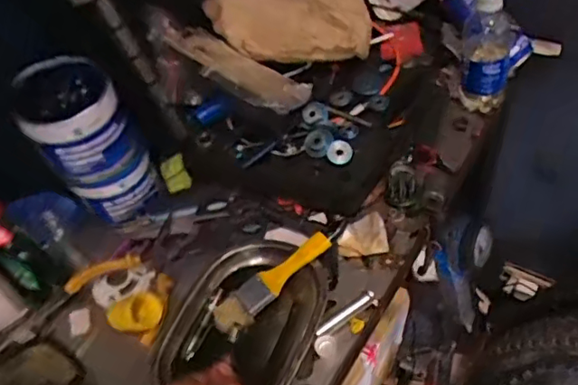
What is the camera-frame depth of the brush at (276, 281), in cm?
64.2
